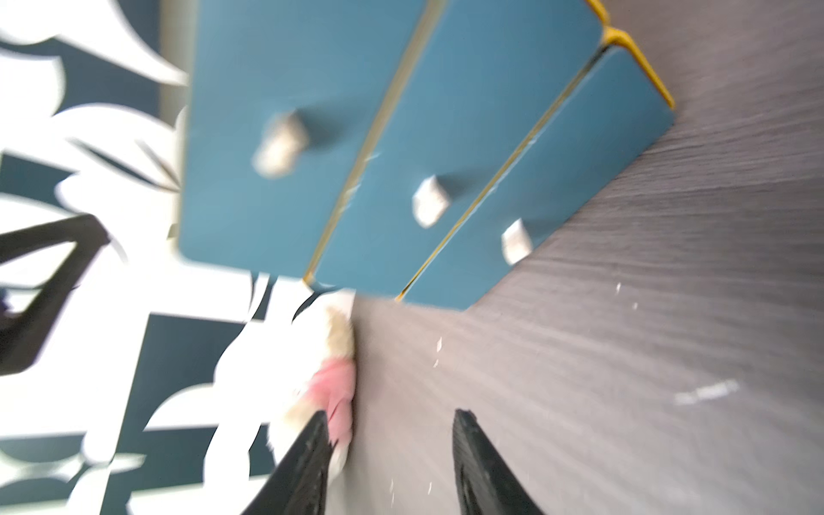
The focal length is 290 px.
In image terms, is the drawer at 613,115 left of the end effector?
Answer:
no
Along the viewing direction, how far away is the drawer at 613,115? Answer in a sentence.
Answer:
In camera coordinates, the drawer at 613,115 has a depth of 14.7 cm.
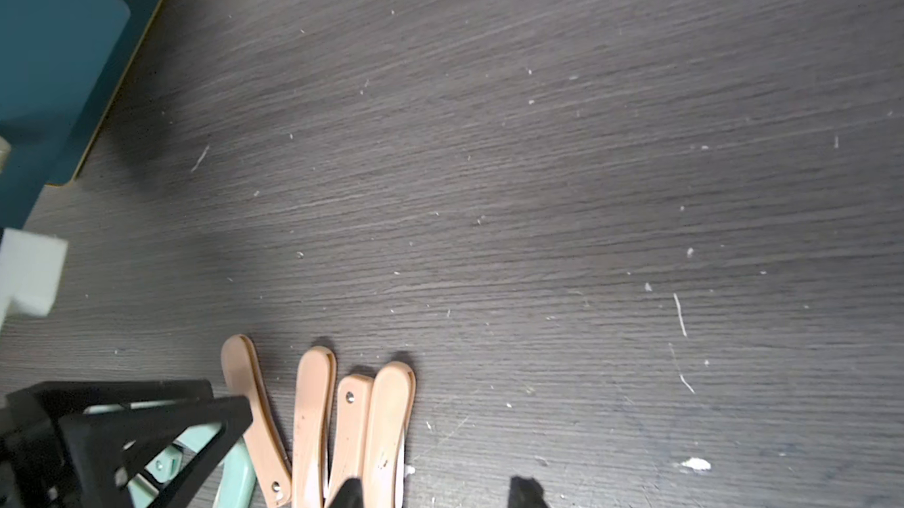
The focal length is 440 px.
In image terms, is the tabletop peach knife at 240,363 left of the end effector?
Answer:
yes
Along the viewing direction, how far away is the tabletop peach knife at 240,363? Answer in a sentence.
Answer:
In camera coordinates, the tabletop peach knife at 240,363 has a depth of 28.3 cm.
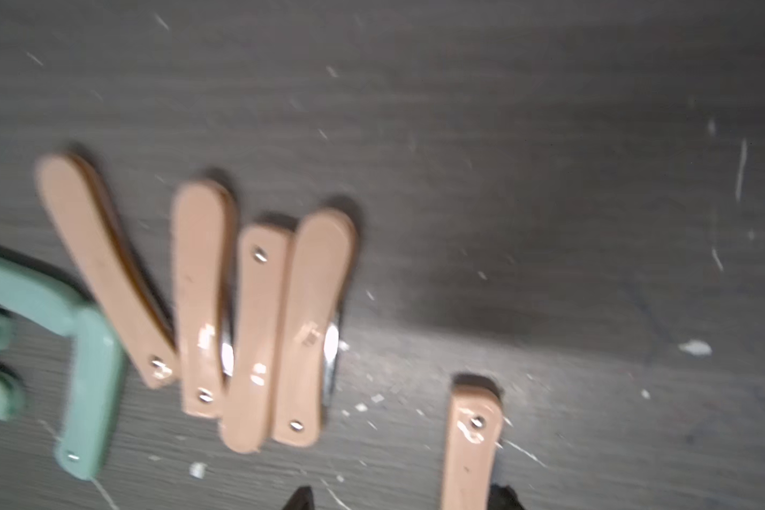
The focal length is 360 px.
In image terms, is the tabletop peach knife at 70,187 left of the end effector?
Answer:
yes
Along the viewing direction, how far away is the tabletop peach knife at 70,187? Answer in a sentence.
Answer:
In camera coordinates, the tabletop peach knife at 70,187 has a depth of 15.4 cm.
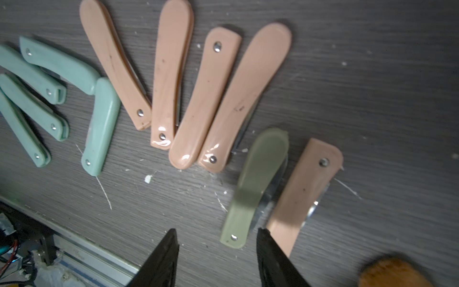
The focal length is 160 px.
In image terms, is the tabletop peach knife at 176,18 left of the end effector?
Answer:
yes
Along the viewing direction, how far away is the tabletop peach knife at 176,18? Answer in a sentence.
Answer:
In camera coordinates, the tabletop peach knife at 176,18 has a depth of 10.4 cm.
